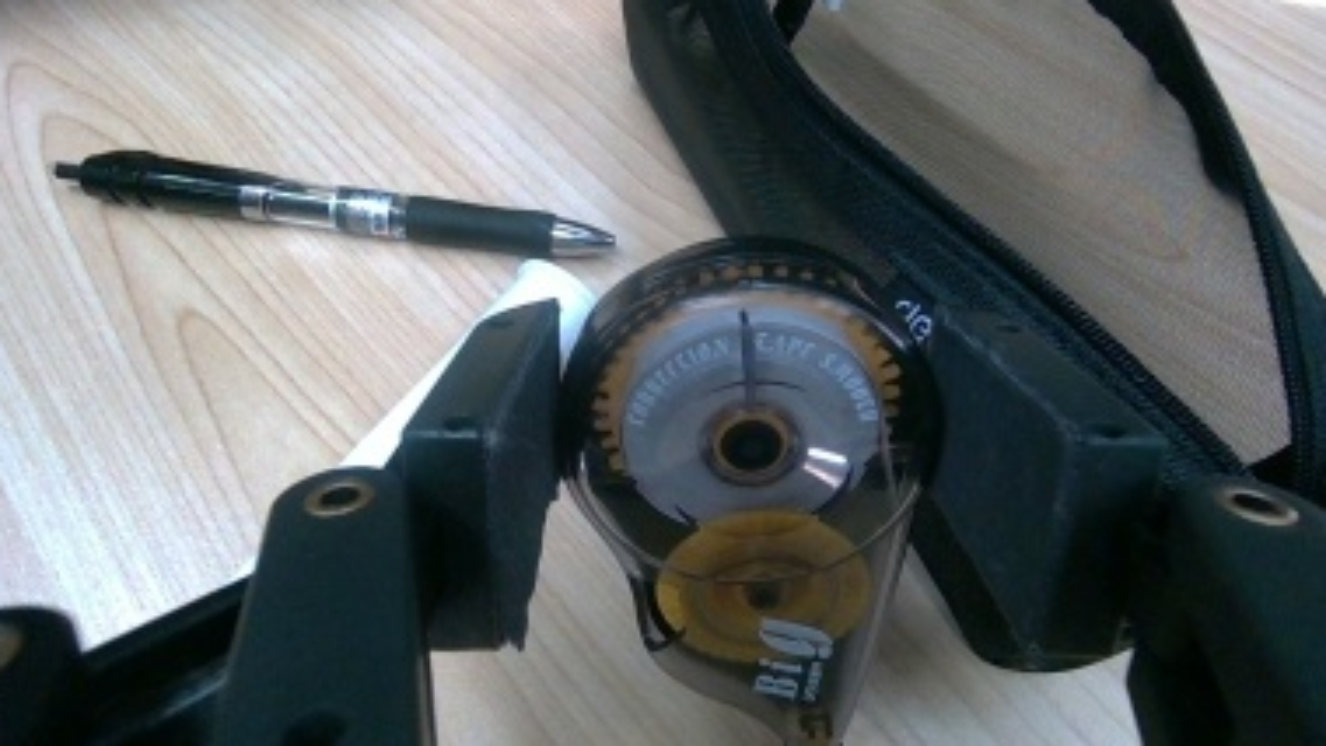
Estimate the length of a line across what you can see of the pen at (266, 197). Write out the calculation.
True size: about 14.6 cm
Edge pixels: (58, 166), (608, 250)
Size in the image = sqrt((608 - 58)^2 + (250 - 166)^2) = 556 px
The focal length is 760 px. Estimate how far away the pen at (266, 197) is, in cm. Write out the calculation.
Distance from the camera = focal length * true size / size in the image = 760 * 14.6 / 556 = 20.0 cm
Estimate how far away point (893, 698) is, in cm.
14.9
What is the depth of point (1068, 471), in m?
0.069
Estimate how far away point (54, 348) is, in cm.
17.7
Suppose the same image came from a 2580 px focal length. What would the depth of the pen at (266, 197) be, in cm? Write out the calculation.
Distance from the camera = focal length * true size / size in the image = 2580 * 14.6 / 556 = 67.7 cm
